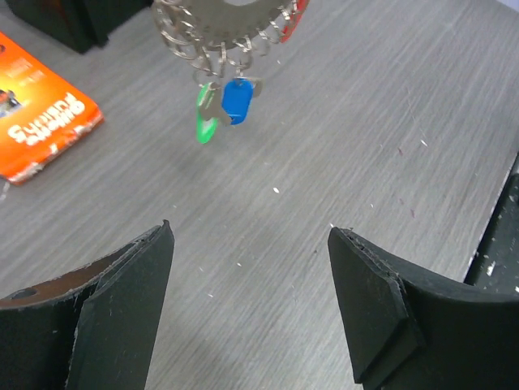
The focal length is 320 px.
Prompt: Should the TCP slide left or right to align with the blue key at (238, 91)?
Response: left

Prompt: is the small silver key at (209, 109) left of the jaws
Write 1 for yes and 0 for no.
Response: 1

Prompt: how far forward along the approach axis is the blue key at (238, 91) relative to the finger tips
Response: 129 mm

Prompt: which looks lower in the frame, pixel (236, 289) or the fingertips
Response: pixel (236, 289)

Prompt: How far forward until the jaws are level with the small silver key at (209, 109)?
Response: 111 mm

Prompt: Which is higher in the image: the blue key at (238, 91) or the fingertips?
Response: the blue key at (238, 91)

